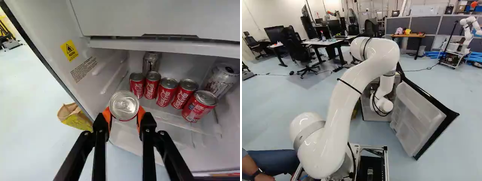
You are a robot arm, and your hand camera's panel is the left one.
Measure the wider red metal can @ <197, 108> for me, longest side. 11.1cm
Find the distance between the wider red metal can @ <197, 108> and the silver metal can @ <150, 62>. 21.1cm
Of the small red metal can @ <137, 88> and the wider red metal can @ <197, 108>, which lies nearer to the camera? The wider red metal can
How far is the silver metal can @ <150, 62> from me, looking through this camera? 33.9cm
